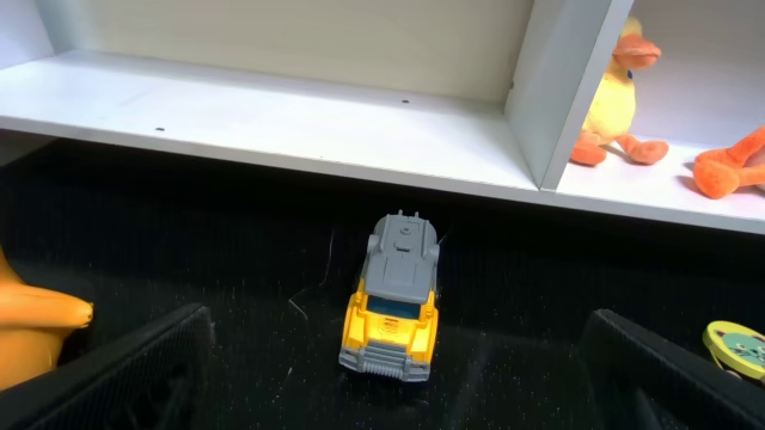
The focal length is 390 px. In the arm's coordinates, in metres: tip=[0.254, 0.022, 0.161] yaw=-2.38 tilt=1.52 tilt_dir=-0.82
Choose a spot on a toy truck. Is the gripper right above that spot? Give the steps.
Toy truck: pixel (392, 298)
Spot straight below the gripper: below the picture
Error right in the picture ≈ 0.014 m
Error up in the picture ≈ 0.114 m
Picture right, in the arm's axes = (cos(yaw), sin(yaw)) = (cos(-2.38), sin(-2.38)) = (-0.724, -0.690)
Picture up, in the arm's axes = (-sin(yaw), cos(yaw)) = (0.690, -0.724)
Move = error right × picture right + error up × picture up = 0.014 × (-0.724, -0.690) + 0.114 × (0.690, -0.724) = (0.069, -0.092) m
New position = tip + move = (0.254, 0.022) + (0.069, -0.092) = (0.323, -0.070) m
Length of the move = √(0.069² + (-0.092)²) = 0.115 m
Lined up (within 0.02 m)? 0.115 ≥ 0.02, so no
